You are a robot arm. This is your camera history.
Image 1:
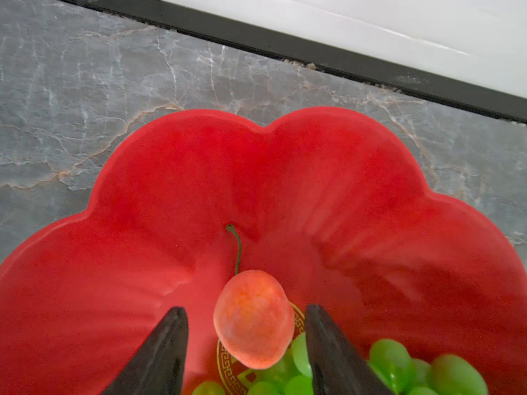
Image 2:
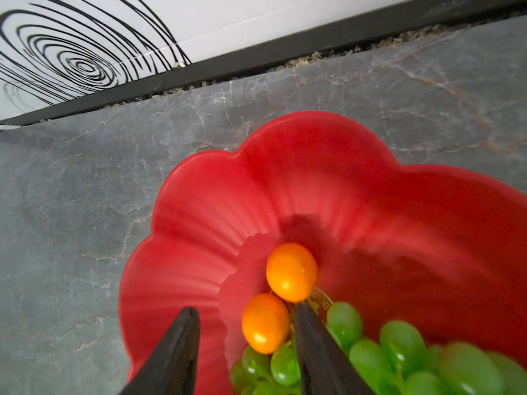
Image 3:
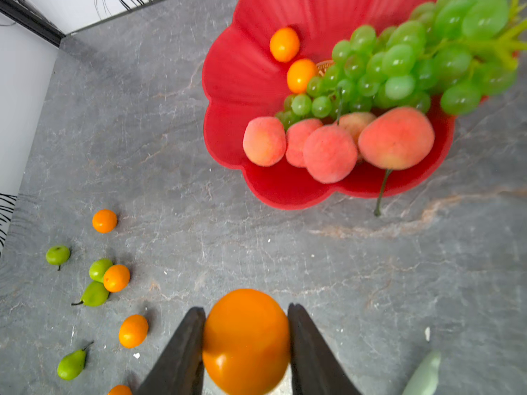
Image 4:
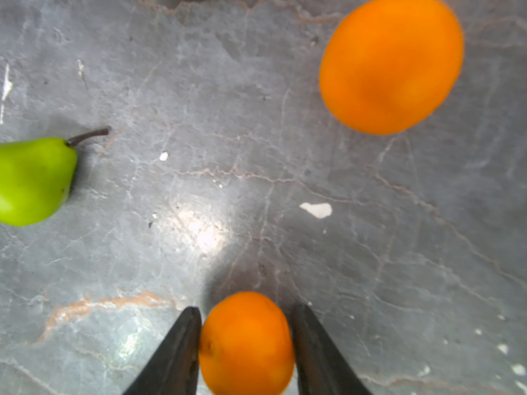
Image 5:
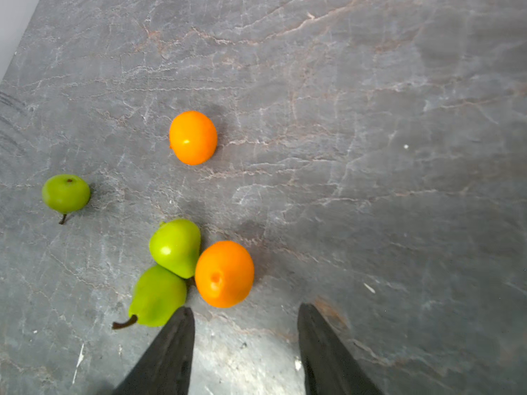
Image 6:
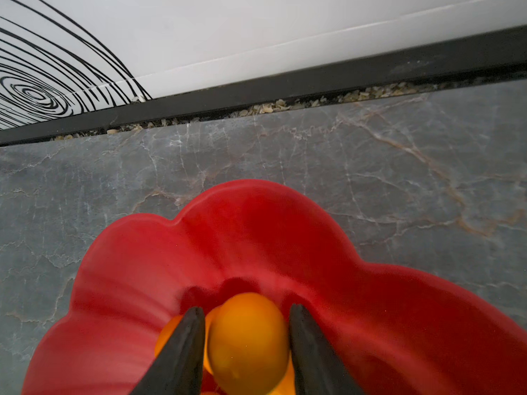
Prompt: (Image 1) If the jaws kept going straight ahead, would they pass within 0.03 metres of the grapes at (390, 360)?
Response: no

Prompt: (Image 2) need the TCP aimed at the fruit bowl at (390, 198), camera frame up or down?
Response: To aim directly at the fruit bowl at (390, 198), the end effector must shift, in its own camera frame, up.

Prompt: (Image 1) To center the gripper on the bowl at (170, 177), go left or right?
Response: Aligning the TCP with the bowl at (170, 177) requires a shift to the left.

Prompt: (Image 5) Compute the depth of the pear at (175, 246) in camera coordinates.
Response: Seen from the camera, the pear at (175, 246) lies at a depth of 0.139 metres.

